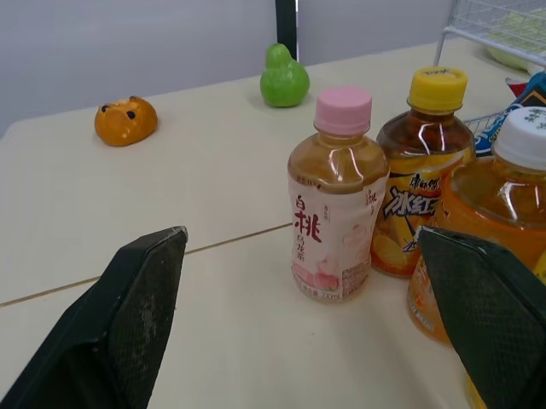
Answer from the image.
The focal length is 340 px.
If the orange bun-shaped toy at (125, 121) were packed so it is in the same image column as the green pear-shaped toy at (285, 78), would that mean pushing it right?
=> yes
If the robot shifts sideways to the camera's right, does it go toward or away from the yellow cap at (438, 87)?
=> toward
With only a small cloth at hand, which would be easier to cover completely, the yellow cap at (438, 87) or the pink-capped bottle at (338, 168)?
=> the yellow cap
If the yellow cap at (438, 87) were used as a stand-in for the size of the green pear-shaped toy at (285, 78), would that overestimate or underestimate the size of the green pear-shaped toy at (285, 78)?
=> underestimate
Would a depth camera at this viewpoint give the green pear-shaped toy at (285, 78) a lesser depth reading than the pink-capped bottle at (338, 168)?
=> no
